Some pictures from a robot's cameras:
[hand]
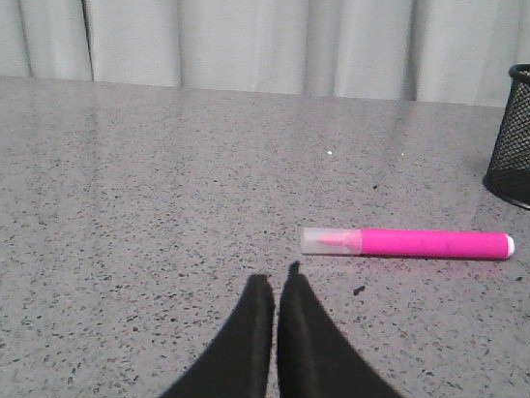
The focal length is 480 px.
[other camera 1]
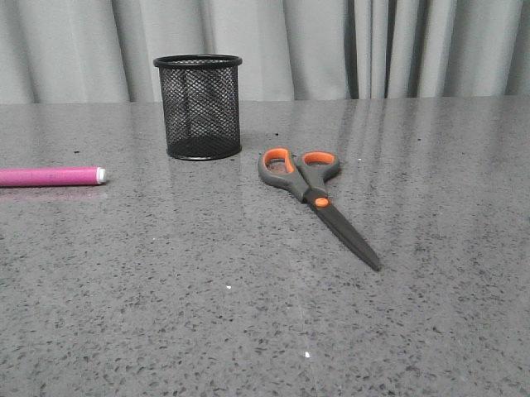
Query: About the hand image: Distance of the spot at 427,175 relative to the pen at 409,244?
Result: It's about 0.147 m.
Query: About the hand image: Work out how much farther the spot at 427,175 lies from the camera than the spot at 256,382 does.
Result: Around 0.342 m, I think.
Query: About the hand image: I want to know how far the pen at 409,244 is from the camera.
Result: Close to 0.286 m.
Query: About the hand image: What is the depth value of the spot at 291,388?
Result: The depth is 0.087 m.
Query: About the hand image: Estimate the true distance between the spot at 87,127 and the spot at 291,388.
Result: Around 0.419 m.
